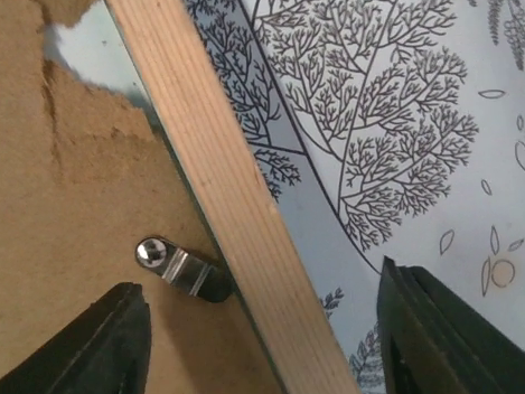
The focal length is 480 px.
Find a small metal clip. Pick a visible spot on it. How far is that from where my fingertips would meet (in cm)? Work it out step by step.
Where the fingertips would meet: pixel (261, 308), depth ≈ 9.5 cm
Small metal clip: pixel (188, 272), depth ≈ 10.7 cm
Ahead = object depth − fingertip depth = 10.7 − 9.5 = 1.2 cm
Right of the fingertips ≈ -1.6 cm
Down from the fingertips ≈ -0.4 cm
Straight-line distance = √(ahead² + right² + down²) = √(1.2² + (-1.6)² + (-0.4)²) = 2.0 cm
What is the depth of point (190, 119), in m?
0.10
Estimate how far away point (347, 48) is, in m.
0.12
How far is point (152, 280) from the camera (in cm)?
10.7
